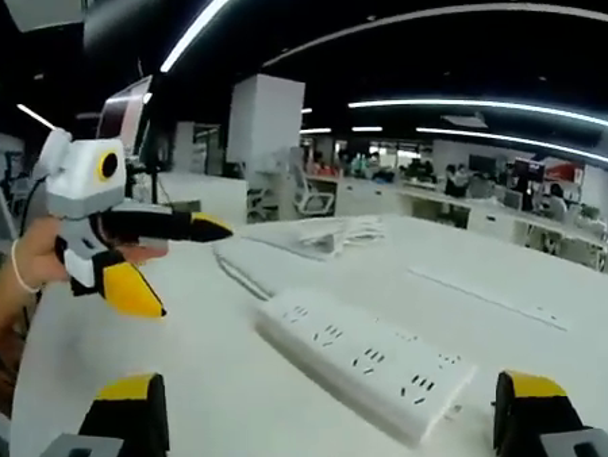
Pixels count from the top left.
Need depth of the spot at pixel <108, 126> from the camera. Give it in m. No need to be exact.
I'd say 0.78 m.

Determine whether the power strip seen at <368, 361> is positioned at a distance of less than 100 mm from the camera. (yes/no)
no

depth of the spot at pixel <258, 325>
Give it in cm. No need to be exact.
The depth is 30 cm.

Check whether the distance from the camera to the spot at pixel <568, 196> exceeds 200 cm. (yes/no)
yes

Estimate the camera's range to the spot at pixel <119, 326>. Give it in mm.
The spot at pixel <119, 326> sits about 262 mm away.

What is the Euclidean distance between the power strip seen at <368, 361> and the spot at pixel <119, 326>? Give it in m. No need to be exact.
About 0.27 m.

